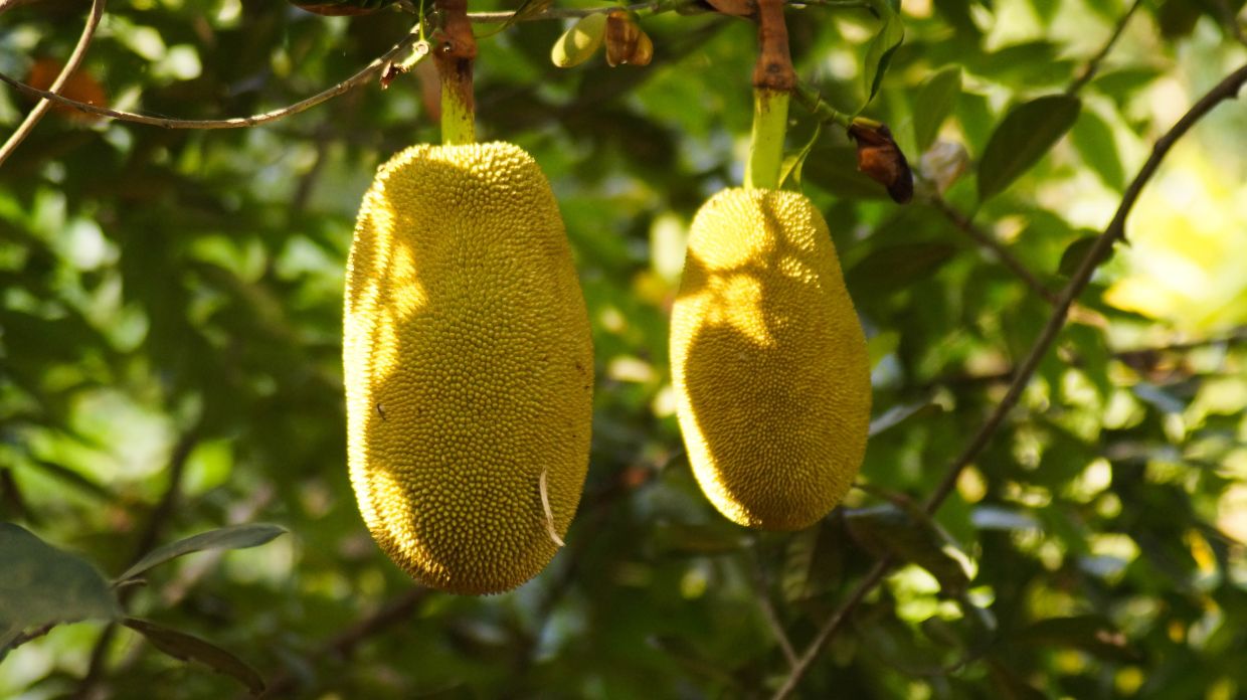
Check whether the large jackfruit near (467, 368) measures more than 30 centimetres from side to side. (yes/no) No
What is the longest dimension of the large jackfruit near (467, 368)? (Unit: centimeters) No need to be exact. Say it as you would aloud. Thirty-three centimetres
